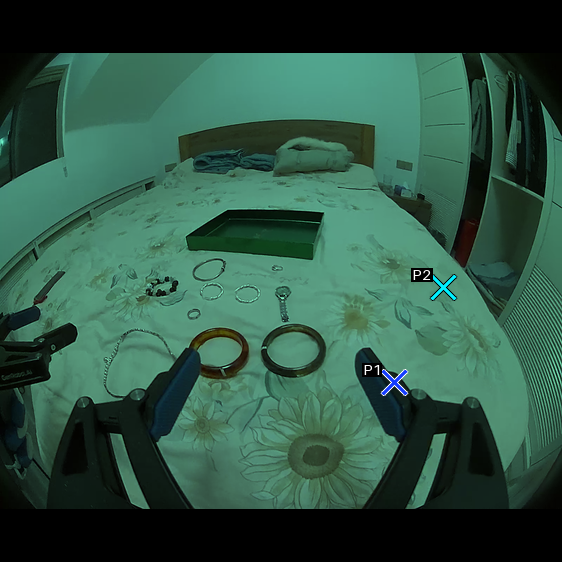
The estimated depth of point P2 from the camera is 319 millimeters.
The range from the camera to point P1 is 76 millimeters.
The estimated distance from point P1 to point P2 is 358 millimeters.
